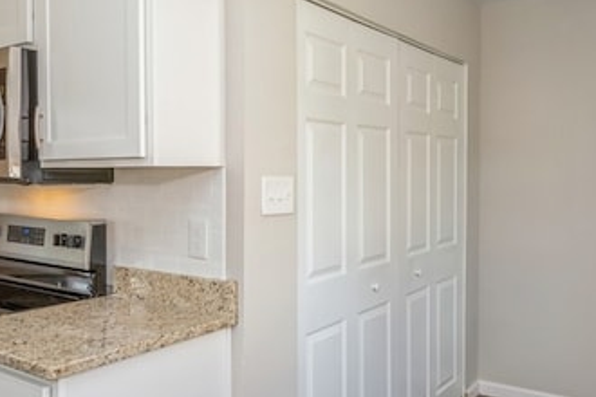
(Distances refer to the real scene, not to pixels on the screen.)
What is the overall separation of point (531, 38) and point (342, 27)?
5.40 feet

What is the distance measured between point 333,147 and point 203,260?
28.4 inches

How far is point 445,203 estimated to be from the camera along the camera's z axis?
10.9 ft

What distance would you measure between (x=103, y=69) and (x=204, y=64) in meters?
0.29

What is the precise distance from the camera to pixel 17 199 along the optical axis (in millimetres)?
2530

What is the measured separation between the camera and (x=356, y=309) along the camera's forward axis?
8.30ft

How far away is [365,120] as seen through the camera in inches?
101

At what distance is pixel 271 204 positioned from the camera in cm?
196

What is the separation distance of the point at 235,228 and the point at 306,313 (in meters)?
0.52

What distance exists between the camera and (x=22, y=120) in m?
1.90

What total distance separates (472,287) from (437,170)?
2.79 ft

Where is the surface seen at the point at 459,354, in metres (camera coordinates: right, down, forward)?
(0.89, 0.86, 3.51)

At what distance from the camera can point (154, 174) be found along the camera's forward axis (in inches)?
80.6

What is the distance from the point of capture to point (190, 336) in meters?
1.71

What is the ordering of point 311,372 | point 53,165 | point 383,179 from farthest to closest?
1. point 383,179
2. point 311,372
3. point 53,165

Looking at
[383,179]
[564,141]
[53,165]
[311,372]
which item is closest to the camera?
[53,165]

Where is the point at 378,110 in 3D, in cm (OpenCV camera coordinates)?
(34, -38, 265)

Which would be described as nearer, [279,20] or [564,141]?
[279,20]

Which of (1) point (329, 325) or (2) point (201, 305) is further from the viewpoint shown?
(1) point (329, 325)

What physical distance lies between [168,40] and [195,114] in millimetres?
225

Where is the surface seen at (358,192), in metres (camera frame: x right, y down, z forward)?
(0.24, -0.03, 2.52)

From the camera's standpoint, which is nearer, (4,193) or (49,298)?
(49,298)

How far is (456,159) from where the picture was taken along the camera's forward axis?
3.43m
